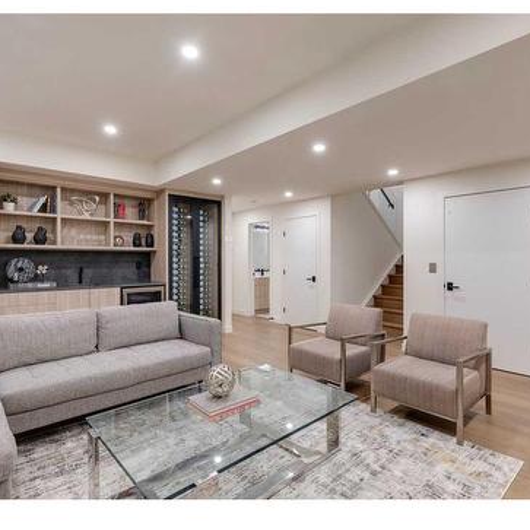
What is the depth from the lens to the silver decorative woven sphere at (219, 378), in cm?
203.9
